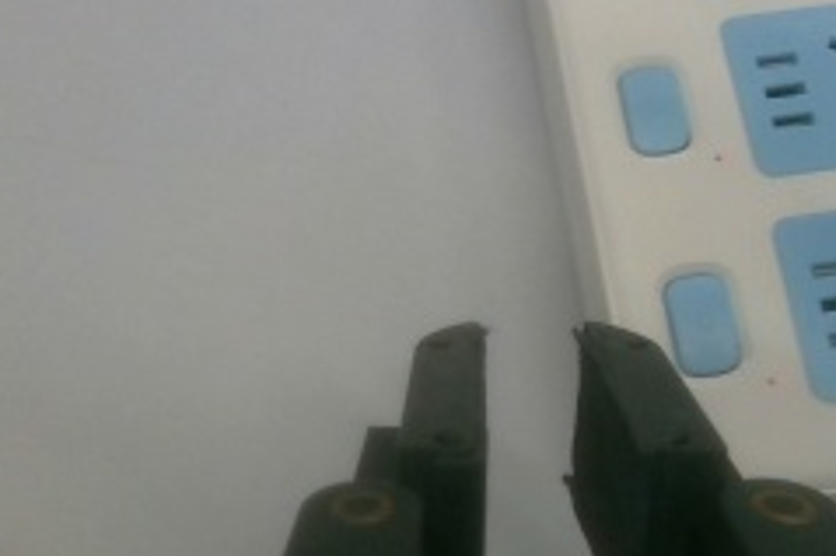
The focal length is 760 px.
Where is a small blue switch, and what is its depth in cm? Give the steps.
Position in the image: (697, 298)
Edges: (692, 274), (713, 377)
Size in the image = sqrt((713 - 692)**2 + (377 - 274)**2) = 105 px
Physical size ~ 1.8 cm
Distance = focal length * physical size / size in the image = 760 * 1.8 / 105 = 13.0 cm
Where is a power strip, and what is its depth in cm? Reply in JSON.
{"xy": [781, 246], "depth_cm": 13.5}
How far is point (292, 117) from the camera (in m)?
0.175
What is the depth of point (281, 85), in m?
0.177
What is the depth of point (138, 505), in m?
0.156
